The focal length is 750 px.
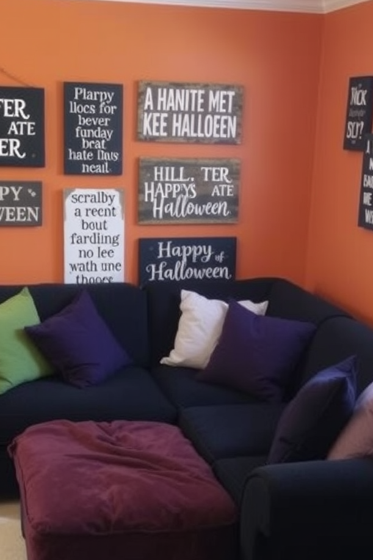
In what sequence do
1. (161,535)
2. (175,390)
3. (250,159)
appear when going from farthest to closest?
1. (250,159)
2. (175,390)
3. (161,535)

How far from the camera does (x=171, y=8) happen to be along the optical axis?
12.8ft

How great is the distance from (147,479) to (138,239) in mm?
1831

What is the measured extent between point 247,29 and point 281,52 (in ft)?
0.74

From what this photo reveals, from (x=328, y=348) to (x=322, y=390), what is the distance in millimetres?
945

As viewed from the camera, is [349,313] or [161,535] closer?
[161,535]

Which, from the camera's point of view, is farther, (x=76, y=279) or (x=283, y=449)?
(x=76, y=279)

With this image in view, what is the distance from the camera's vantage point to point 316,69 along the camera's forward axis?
4180 mm

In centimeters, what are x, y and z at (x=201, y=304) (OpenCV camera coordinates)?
(7, 12, 381)

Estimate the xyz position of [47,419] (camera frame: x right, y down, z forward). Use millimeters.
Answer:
(-595, 596, 3223)

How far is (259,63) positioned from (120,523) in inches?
106

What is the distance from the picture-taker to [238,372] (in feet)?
11.4

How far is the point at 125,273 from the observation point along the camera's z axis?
4096 mm

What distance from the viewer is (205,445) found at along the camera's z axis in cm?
291

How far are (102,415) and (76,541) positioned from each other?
1.07 metres

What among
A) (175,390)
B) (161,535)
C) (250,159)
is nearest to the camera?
(161,535)

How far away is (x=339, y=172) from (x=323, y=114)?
0.39 meters

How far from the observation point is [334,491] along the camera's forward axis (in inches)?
87.8

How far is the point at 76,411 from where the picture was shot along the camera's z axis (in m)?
3.27

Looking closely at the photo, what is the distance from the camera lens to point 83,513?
227 cm

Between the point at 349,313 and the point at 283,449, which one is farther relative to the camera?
the point at 349,313

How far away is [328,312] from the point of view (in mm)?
3603

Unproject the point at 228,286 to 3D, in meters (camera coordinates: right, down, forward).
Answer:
(0.22, 0.03, 4.04)
